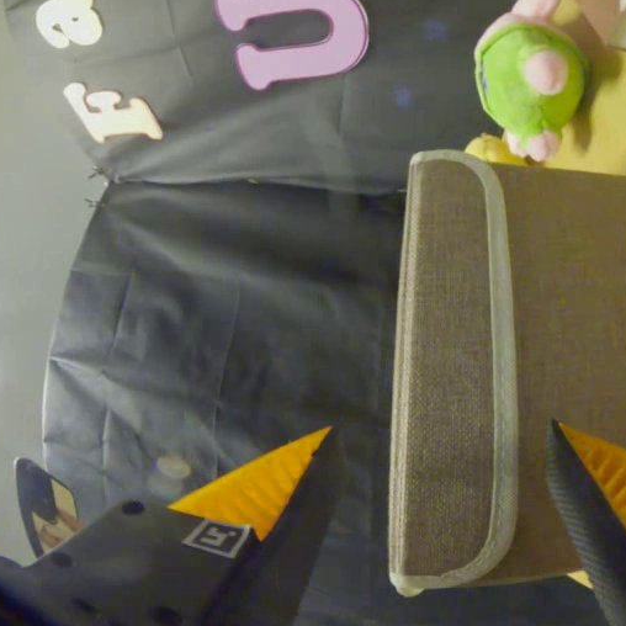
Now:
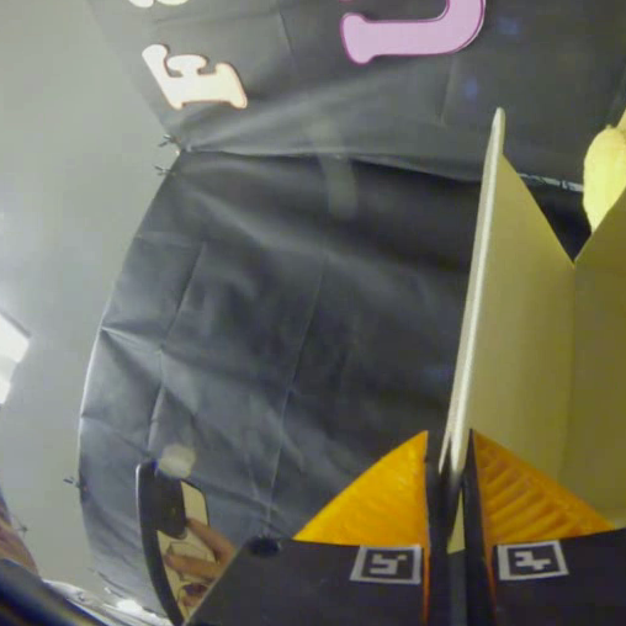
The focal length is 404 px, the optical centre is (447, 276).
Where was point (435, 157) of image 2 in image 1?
[337, 174]
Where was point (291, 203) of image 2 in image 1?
[208, 228]
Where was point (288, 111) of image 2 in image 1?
[200, 139]
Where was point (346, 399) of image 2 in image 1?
[269, 412]
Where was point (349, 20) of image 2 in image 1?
[242, 50]
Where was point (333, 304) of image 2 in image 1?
[249, 323]
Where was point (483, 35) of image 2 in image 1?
[371, 52]
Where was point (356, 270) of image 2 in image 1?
[268, 289]
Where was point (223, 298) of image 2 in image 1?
[153, 323]
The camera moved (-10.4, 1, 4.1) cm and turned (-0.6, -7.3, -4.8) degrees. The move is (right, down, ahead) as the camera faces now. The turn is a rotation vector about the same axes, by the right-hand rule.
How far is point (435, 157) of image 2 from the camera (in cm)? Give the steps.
Same point in image 1: (337, 174)
Lens distortion: too large to triangulate
Depth by eye ~ 102.4 cm
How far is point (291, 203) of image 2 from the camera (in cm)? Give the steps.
Same point in image 1: (208, 228)
Lens distortion: too large to triangulate
Depth by eye ~ 102.6 cm
